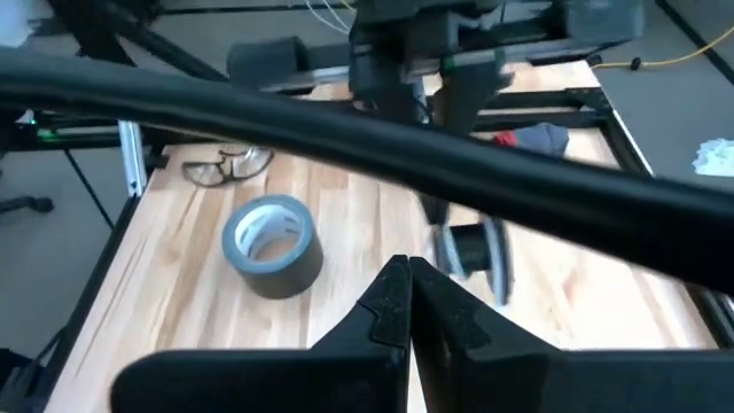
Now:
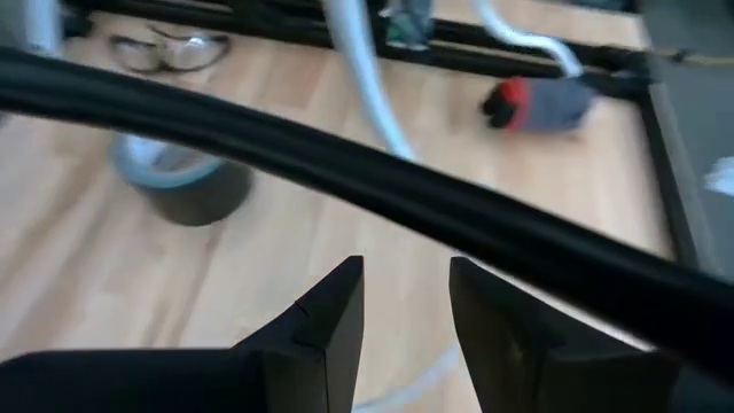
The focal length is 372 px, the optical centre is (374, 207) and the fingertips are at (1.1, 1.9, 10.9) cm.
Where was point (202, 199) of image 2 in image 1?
[295, 274]
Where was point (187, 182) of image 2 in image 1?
[287, 264]
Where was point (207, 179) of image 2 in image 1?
[299, 259]
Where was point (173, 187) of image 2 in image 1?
[278, 270]
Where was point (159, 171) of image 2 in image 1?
[262, 259]
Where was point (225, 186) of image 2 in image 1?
[310, 261]
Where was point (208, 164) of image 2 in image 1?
[298, 248]
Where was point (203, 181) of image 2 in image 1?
[297, 261]
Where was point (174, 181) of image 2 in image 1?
[278, 265]
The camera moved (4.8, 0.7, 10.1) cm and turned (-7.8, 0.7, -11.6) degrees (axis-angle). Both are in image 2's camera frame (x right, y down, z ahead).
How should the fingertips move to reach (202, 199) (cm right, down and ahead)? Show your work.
In image 1: (295, 274)
Lens distortion: small
With the camera's turn undone = (295, 274) rotated by (7.8, -0.7, 11.6) degrees = (285, 206)
Parallax in x = 285 − 202 = 83 px
Pixels from centre = 285 − 374 = -89 px
Depth = (focal length × move right − pixels from centre × move ahead) / parallax = (372 × 4.8 − (-89) × 10.1) / 83 = (1785.6 − (-898.9)) / 83 = 2684.5 / 83 = 32.3 cm
Right of the camera = (x − centre x) × depth / focal length = (202 − 374) × 32.3 / 372 = -14.9 cm
Down from the camera = (y − centre y) × depth / focal length = (199 − 207) × 32.3 / 372 = -0.7 cm
Offset = (right, down, depth) − fingertips = (-14.9, -0.7, 32.3) − (1.1, 1.9, 10.9) = (-16.0, -2.6, 21.4) cm
Between the fingers? no
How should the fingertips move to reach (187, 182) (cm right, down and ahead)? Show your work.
In image 1: (287, 264)
Lens distortion: small
With the camera's turn undone = (287, 264) rotated by (7.8, -0.7, 11.6) degrees = (278, 194)
Parallax in x = 278 − 187 = 91 px
Pixels from centre = 278 − 374 = -96 px
Depth = (focal length × move right − pixels from centre × move ahead) / parallax = (372 × 4.8 − (-96) × 10.1) / 91 = (1785.6 − (-969.6)) / 91 = 2755.2 / 91 = 30.3 cm
Right of the camera = (x − centre x) × depth / focal length = (187 − 374) × 30.3 / 372 = -15.2 cm
Down from the camera = (y − centre y) × depth / focal length = (182 − 207) × 30.3 / 372 = -2.0 cm
Offset = (right, down, depth) − fingertips = (-15.2, -2.0, 30.3) − (1.1, 1.9, 10.9) = (-16.3, -3.9, 19.4) cm
Between the fingers? no
